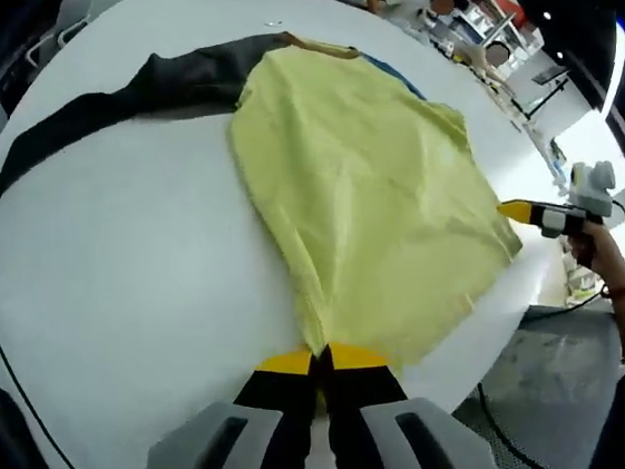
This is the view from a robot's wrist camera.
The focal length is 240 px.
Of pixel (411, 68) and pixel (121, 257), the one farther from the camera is pixel (411, 68).
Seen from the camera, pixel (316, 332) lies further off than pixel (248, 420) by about 7cm.
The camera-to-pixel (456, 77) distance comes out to 60cm.
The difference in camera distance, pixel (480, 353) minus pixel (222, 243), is 3cm.
